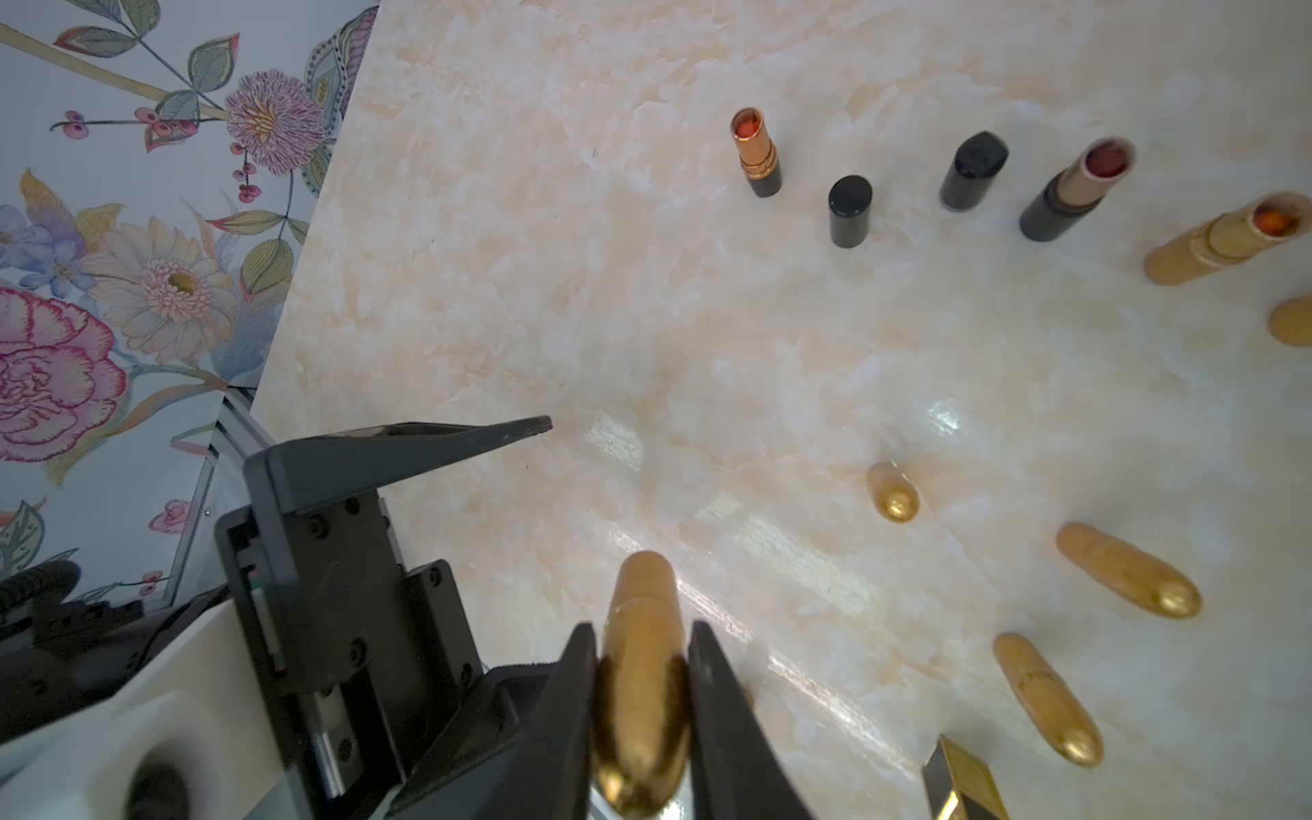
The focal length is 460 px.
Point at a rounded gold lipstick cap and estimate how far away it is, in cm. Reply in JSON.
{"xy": [1118, 565], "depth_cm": 18.2}
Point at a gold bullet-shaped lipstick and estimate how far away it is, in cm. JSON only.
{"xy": [1059, 715], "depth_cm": 17.6}
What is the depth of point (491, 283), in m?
0.37
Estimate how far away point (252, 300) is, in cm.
51.5
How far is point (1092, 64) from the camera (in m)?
0.23
